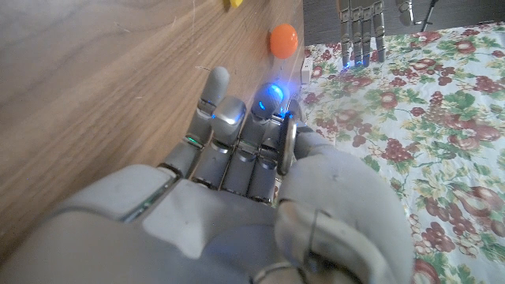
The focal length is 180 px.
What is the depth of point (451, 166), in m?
0.510
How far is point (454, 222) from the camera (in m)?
0.438
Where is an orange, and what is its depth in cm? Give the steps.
Location: (282, 36)
Edges: (270, 41), (297, 41)
Span in pixels = 297 - 270 = 27 px
True span ≈ 7.0 cm
Distance = focal length * true span / span in pixels = 180 * 7.0 / 27 = 46.7 cm
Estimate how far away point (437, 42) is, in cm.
82.2
